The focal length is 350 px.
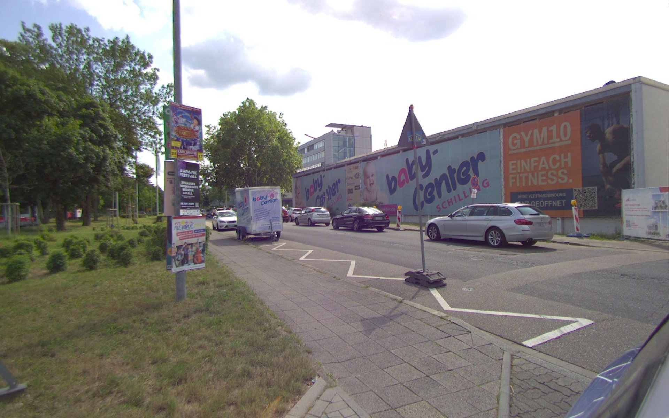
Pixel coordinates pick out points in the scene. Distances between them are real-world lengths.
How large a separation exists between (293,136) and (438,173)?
47201 millimetres

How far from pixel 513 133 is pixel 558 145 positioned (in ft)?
10.4

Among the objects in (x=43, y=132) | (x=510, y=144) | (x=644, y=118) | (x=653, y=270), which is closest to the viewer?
(x=653, y=270)

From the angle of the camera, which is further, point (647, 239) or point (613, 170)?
point (613, 170)

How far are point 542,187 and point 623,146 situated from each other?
4642 mm

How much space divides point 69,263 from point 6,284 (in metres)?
2.49

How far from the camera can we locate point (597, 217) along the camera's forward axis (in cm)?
1935

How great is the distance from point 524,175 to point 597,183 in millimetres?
4222

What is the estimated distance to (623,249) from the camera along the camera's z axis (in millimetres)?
10722

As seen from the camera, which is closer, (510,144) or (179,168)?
(179,168)

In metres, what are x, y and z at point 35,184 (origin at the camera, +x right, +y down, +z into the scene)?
(-21.37, -1.47, 25.11)

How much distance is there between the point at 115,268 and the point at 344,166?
37.8 metres

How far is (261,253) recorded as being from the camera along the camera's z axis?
37.2ft

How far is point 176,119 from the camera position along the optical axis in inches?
209

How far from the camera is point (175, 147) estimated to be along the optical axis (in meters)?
5.35

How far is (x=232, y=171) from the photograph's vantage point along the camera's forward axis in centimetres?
6237

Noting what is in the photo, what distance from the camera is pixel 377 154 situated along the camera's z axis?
37.5 metres

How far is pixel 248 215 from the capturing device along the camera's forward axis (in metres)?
16.4

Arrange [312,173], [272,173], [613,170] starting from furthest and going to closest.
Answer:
[272,173] > [312,173] > [613,170]

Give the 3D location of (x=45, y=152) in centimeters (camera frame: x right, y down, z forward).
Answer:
(-1910, -338, 2321)

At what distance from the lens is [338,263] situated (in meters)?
9.49

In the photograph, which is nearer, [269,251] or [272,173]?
[269,251]

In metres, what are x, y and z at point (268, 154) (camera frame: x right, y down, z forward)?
(-11.15, -8.85, 62.55)
